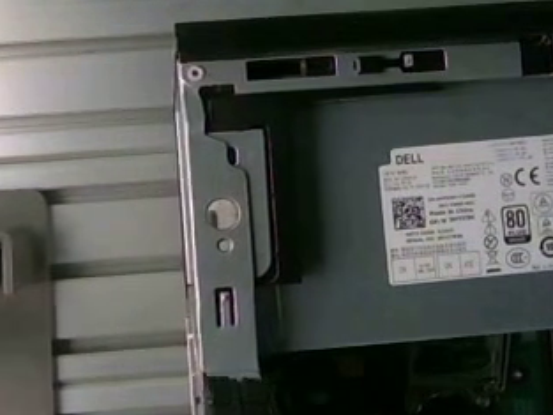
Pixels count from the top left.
For the surface at <25, 158> versus the surface at <325, 260>, the deeper object is the surface at <25, 158>.
The surface at <98, 177> lies at roughly 36.6 cm from the camera.
The straight-line distance between the surface at <25, 158> and the surface at <325, 260> is 20.7 cm.
The scene depth at the surface at <292, 66> is 20.9 cm.
Along the camera's viewing axis, the surface at <530, 297> is 23.3 cm out.
